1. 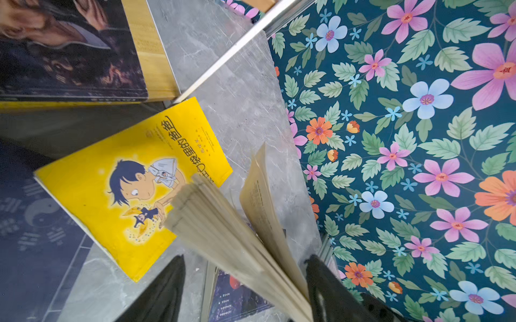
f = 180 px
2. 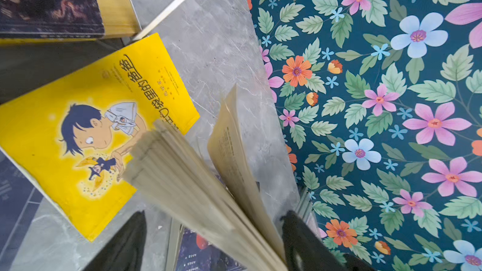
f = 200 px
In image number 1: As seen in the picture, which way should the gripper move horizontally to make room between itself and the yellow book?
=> right
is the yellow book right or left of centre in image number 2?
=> left
